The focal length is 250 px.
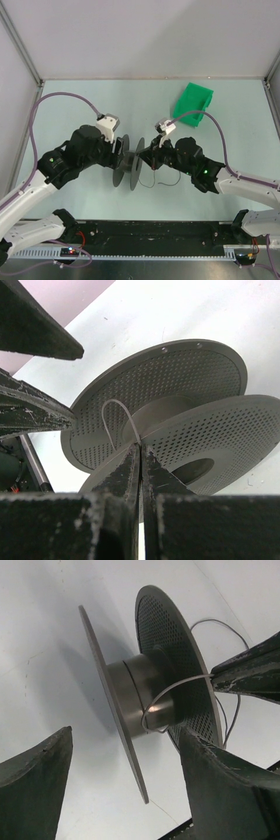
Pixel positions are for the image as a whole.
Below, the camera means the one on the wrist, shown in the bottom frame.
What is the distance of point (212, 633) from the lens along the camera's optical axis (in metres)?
0.386

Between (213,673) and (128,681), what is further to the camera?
(128,681)

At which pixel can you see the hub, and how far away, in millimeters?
[142, 689], 215 millimeters

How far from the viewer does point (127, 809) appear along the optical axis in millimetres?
350

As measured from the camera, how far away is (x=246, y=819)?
6.6cm

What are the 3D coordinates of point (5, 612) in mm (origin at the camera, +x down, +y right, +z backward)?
(-126, -193, -349)

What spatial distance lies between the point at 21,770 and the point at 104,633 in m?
0.309

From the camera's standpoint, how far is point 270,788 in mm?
57

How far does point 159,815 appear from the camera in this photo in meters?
0.355

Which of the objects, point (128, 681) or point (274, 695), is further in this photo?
point (128, 681)

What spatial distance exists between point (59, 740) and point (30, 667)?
0.267m

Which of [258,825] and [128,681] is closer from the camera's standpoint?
[258,825]

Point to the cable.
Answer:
(170,687)

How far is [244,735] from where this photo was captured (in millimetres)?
380

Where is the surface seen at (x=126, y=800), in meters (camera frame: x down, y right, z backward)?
(0.141, -0.020, -0.351)

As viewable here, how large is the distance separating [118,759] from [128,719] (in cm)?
15.7

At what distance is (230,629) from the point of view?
0.390 metres

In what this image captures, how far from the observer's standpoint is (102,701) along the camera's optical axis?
1.170ft

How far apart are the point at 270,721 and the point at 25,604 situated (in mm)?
402
